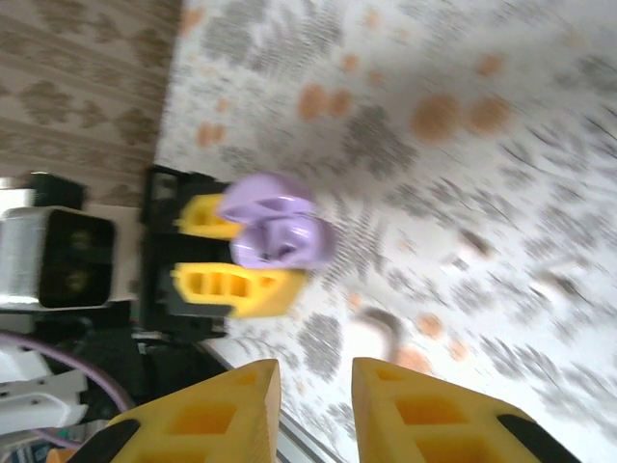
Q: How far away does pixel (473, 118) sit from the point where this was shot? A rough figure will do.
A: ~28 centimeters
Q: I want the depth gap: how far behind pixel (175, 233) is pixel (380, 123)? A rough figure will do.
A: ~13 centimeters
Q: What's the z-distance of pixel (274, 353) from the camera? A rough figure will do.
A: ~41 centimeters
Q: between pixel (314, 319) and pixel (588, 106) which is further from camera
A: pixel (314, 319)
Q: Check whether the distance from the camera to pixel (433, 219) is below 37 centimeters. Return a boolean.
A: true
